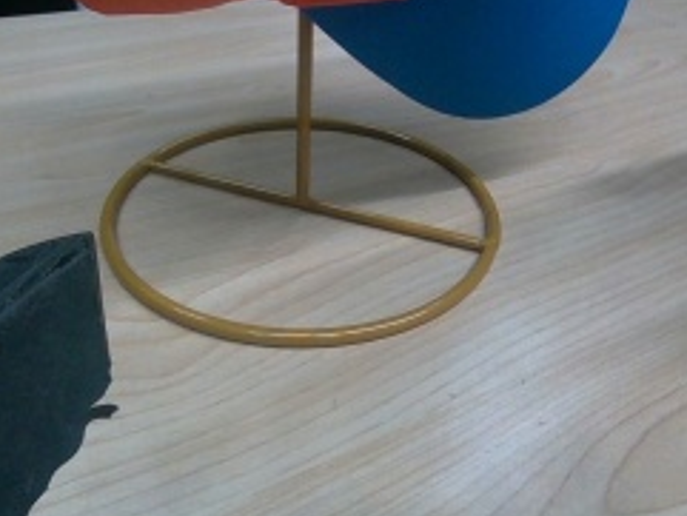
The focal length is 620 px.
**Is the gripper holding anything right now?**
No gripper is clearly visible in the photo, so I can't see it holding anything.

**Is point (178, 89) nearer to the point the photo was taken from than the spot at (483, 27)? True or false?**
False.

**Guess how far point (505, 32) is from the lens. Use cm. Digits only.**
21.2

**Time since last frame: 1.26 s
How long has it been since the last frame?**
1.26 s

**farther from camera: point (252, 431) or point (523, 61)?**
point (523, 61)

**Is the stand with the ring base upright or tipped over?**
It's upright, with its ring base flat on the surface.

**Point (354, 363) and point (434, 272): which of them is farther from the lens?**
point (434, 272)

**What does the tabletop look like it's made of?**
Light wood or wood-grain laminate

